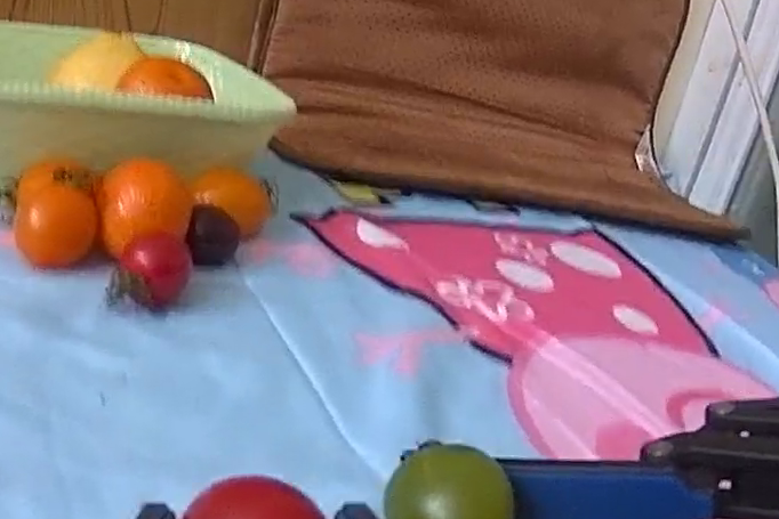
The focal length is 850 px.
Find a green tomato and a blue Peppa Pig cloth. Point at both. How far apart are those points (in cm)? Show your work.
Green tomato: pixel (448, 496), depth ≈ 17.4 cm
Blue Peppa Pig cloth: pixel (19, 411), depth ≈ 22.2 cm
Difference across the image ≈ 10.5 cm
Depth difference = 22.2 - 17.4 = 4.8 cm
Distance = √(difference across the image² + depth difference²) = √(10.5² + 4.8²) = 11.5 cm
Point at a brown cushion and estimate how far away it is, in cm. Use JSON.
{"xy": [476, 34], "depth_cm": 59.6}
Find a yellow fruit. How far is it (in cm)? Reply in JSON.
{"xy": [94, 63], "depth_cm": 36.1}
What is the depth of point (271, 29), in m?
0.555
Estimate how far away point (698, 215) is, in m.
0.569
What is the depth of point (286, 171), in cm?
45.6
